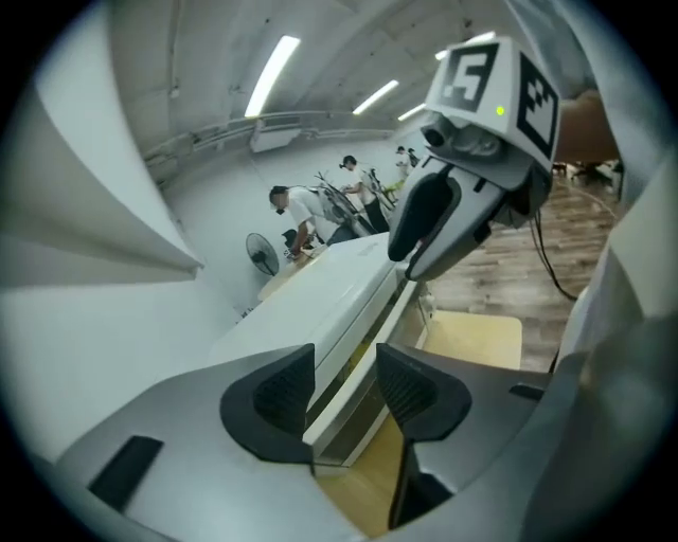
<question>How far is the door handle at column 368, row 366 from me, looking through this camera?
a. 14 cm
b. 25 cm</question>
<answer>a</answer>
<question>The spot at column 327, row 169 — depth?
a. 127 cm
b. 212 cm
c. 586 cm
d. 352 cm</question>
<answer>d</answer>
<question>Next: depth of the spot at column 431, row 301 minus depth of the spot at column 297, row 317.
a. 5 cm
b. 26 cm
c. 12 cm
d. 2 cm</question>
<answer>c</answer>
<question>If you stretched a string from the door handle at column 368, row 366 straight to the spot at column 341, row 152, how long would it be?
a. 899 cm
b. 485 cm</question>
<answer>b</answer>
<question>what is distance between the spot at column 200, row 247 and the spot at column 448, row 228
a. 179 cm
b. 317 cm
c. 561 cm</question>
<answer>b</answer>
